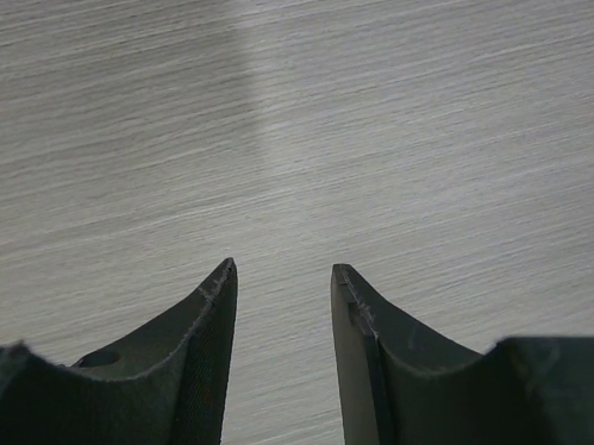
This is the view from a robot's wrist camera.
The estimated depth of the spot at pixel (274, 201) from the camera is 29.4 centimetres.
Along the camera's viewing axis, the spot at pixel (471, 242) is 33.0 centimetres out.
The spot at pixel (575, 16) is at a depth of 28.4 centimetres.
By my estimate, the spot at pixel (375, 155) is 29.4 centimetres from the camera.
Between the spot at pixel (274, 201) and the spot at pixel (460, 83), the distance is 13.7 centimetres.
